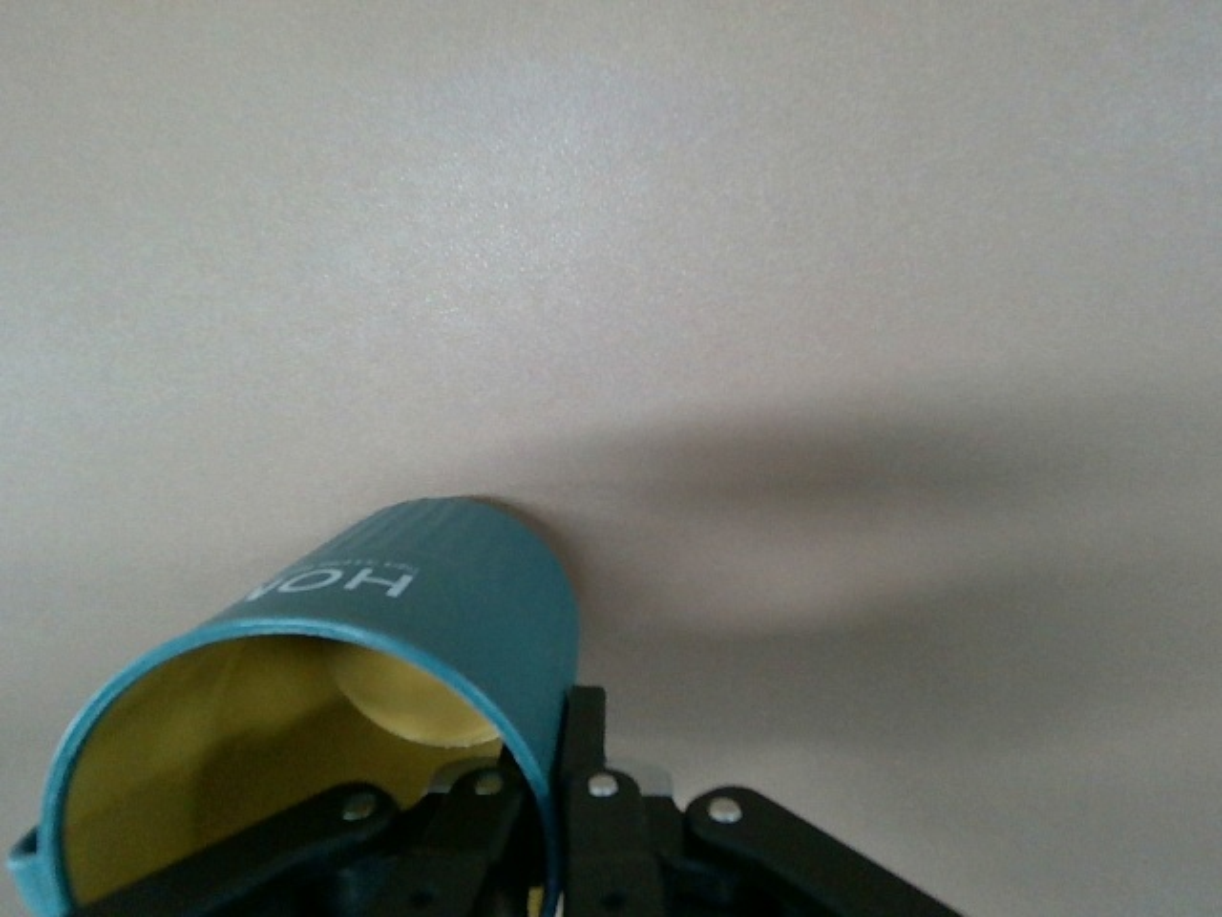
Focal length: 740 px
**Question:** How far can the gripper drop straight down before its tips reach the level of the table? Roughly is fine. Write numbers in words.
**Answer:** five centimetres

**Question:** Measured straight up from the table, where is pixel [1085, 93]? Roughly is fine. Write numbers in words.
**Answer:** zero centimetres

